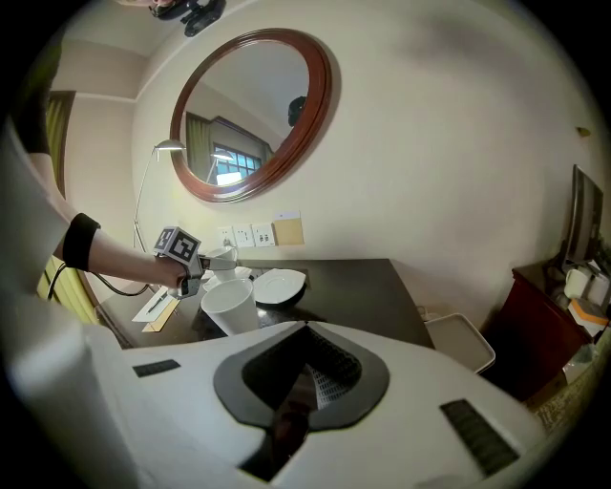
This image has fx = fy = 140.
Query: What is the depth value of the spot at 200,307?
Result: 30.3 centimetres
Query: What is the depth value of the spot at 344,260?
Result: 46.8 centimetres
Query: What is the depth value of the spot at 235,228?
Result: 54.5 centimetres
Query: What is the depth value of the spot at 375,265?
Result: 40.6 centimetres
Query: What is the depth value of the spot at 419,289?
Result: 44.5 centimetres
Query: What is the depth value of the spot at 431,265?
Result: 40.8 centimetres
